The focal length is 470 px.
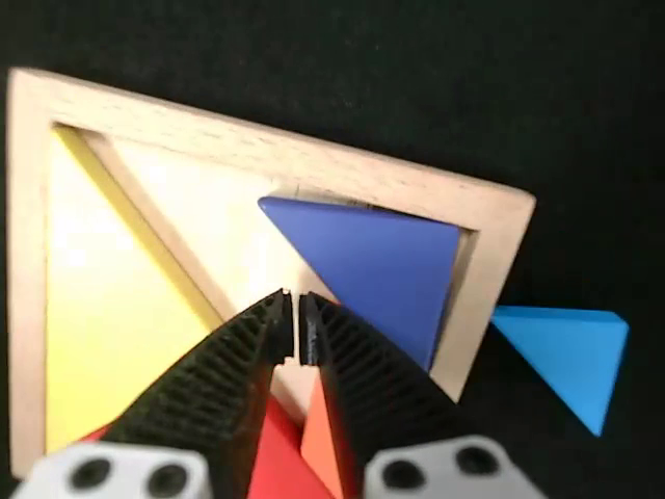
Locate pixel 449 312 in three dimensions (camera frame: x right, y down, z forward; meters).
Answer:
(0.031, 0.018, 0.118)

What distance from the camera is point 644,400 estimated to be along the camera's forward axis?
131 millimetres

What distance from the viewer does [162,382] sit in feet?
0.32

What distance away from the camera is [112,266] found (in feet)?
0.40

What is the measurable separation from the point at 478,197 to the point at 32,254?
111 mm

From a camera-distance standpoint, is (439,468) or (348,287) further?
(348,287)

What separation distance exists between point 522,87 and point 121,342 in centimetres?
11.9

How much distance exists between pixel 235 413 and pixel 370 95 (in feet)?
0.24

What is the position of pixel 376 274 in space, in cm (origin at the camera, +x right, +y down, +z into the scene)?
(1.2, 0.8, 11.5)

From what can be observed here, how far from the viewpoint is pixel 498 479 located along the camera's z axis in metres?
0.07

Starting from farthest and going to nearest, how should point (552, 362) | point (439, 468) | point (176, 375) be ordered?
1. point (552, 362)
2. point (176, 375)
3. point (439, 468)

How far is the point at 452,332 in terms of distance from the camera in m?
0.12

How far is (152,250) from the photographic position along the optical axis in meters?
0.12

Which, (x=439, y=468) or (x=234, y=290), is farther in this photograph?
(x=234, y=290)

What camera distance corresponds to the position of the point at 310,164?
0.11 metres

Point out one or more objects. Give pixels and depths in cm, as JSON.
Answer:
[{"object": "yellow triangle", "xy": [103, 313], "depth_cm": 12.6}, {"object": "wooden tray", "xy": [313, 156], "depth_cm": 10.8}, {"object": "black cloth", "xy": [313, 52], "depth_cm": 10.7}, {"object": "light blue triangle", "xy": [566, 348], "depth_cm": 12.0}, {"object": "dark blue triangle", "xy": [384, 269], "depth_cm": 11.5}]

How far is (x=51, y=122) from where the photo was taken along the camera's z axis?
4.36 inches

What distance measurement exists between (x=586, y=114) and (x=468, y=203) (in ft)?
0.11
